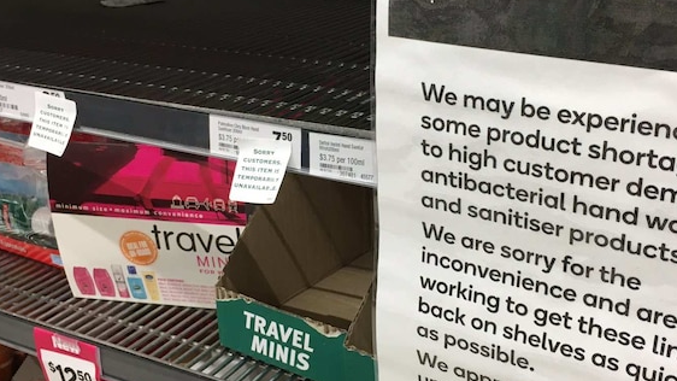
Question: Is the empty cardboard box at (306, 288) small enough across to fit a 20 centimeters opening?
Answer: yes

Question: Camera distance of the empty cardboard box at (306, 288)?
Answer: It's about 95.9 centimeters away.

